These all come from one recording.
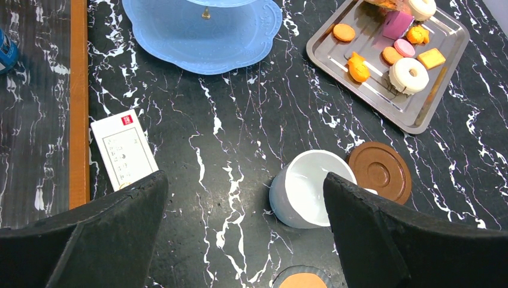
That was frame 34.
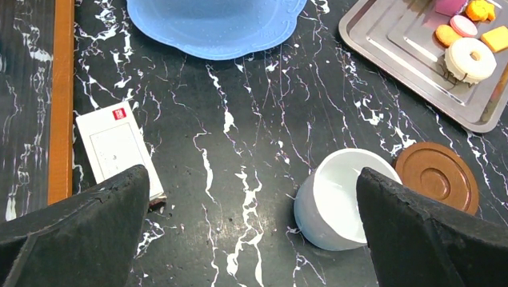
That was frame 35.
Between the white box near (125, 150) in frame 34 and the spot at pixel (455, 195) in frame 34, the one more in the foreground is the white box near (125, 150) in frame 34.
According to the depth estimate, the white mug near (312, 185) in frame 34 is 13.0 inches from the camera.
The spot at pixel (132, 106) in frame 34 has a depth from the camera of 14.8 inches.
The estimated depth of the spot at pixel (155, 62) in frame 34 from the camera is 16.0 inches.
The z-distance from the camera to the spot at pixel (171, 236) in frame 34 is 12.8 inches.
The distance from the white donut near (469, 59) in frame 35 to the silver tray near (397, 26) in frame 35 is 4.5 inches.
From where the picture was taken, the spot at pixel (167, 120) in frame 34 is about 14.9 inches away.
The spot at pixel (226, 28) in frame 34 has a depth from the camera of 17.8 inches.
